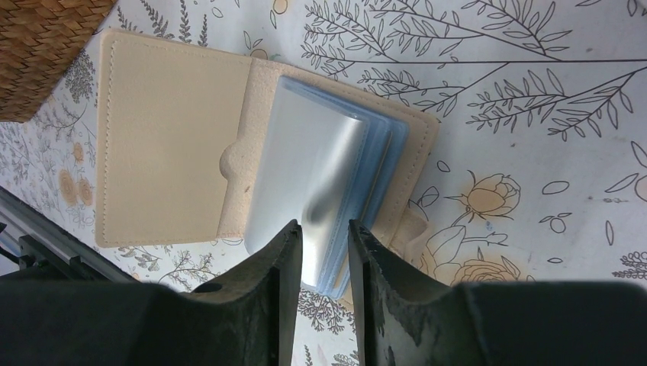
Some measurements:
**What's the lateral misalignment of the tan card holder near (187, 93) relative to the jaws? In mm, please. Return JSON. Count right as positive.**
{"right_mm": -62}

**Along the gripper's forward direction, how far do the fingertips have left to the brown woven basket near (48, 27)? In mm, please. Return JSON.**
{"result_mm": 156}

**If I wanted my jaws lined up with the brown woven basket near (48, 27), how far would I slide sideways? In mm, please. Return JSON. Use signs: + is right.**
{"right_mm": -199}

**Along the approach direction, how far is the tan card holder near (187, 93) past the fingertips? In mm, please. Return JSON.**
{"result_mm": 45}

